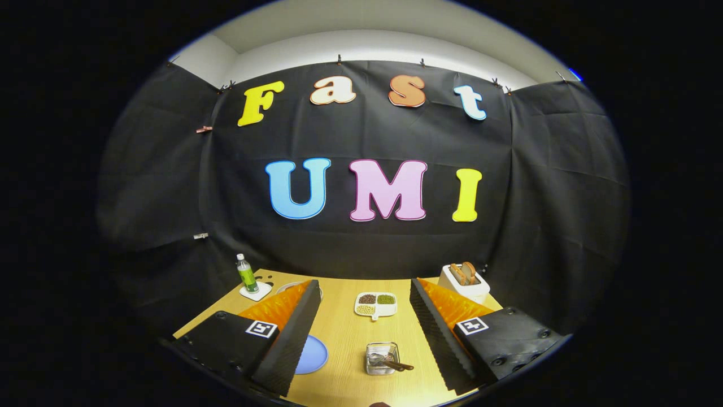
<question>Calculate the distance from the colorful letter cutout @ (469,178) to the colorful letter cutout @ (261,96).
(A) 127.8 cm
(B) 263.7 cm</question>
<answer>(A)</answer>
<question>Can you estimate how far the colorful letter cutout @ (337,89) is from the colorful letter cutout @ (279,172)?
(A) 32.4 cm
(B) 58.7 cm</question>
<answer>(B)</answer>
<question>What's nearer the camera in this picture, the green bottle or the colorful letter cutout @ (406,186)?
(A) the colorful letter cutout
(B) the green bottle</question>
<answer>(B)</answer>
